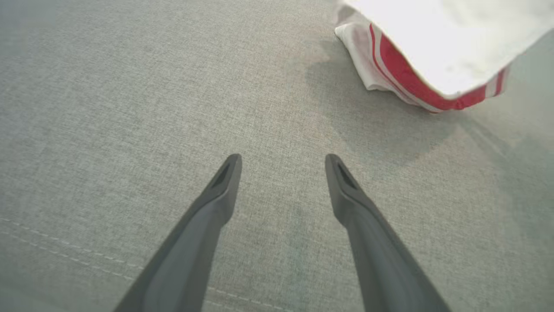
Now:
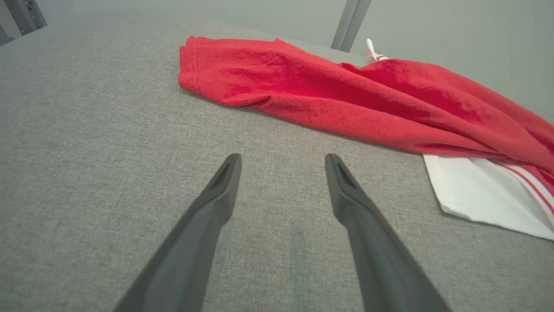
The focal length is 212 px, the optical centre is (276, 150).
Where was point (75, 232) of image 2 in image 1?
[172, 109]
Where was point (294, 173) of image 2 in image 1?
[343, 99]
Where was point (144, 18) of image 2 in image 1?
out of view
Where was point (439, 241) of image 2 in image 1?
[463, 170]
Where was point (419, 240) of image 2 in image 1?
[446, 166]
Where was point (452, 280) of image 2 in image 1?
[472, 200]
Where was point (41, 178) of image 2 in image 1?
[141, 70]
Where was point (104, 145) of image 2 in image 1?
[188, 55]
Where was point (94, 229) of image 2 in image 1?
[186, 109]
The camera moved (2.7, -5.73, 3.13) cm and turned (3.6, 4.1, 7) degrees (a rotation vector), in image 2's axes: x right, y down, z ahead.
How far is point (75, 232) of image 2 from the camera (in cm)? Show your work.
In image 1: (172, 109)
Lens distortion: too large to triangulate
Estimated depth ≈ 11.6 cm
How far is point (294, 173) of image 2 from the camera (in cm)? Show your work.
In image 1: (343, 99)
Lens distortion: small
With the camera's turn undone = (343, 99) rotated by (-3.6, -4.1, -7) degrees = (320, 107)
Parallax in y = 107 − 173 = -66 px
Pixels from centre = 107 − 150 = -43 px
Depth = (focal length × move down − pixels from centre × move ahead) / parallax = (212 × (-5.73) − (-43) × 3.13) / (-66) = (-1214.76 − (-134.59)) / (-66) = -1080.17 / (-66) = 16.4 cm
